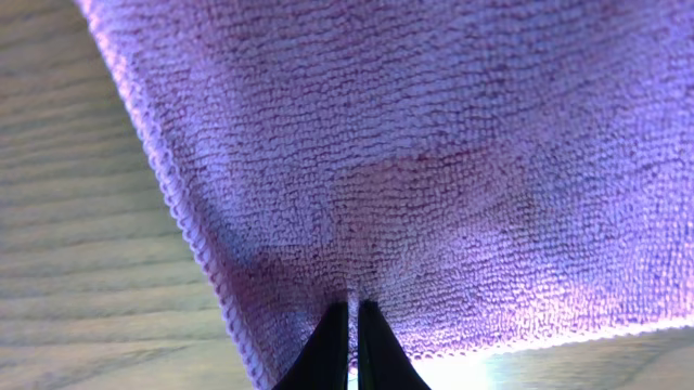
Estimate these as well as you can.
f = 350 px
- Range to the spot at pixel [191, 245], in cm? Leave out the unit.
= 8.4
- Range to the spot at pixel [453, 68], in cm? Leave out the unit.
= 6.8
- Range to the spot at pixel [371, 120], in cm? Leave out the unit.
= 7.4
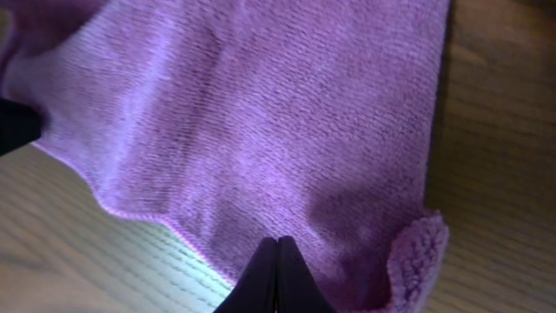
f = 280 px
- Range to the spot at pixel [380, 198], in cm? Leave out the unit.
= 11.0
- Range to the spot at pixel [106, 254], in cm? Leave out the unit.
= 15.9
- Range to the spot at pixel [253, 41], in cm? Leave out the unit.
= 11.9
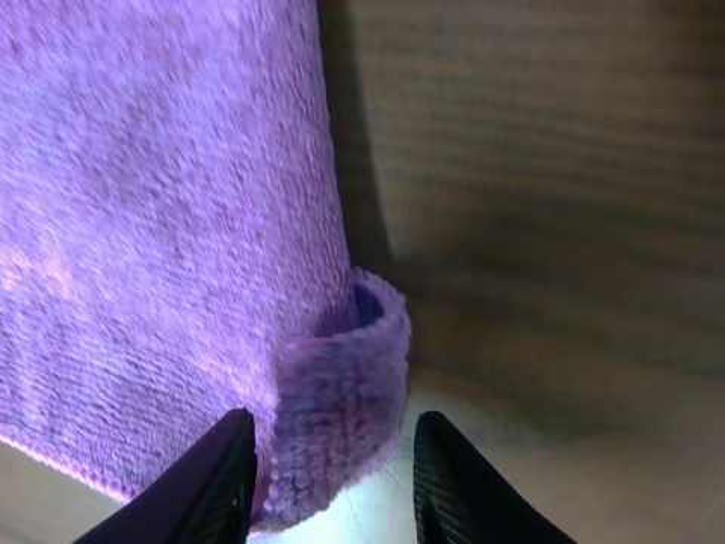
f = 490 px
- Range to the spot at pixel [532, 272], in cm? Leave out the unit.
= 10.6
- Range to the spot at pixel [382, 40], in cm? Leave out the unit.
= 10.4
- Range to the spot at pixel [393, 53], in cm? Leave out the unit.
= 10.4
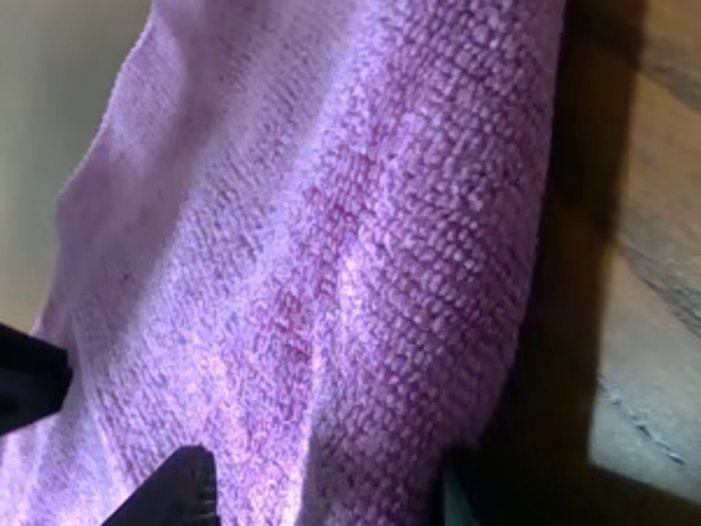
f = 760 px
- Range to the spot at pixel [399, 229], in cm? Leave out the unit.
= 9.6
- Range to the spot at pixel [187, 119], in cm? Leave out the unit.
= 17.8
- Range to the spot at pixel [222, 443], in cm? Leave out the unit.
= 13.2
